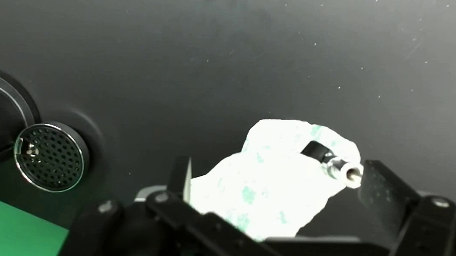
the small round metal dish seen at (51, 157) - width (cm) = 9.3
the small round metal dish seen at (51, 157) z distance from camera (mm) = 394
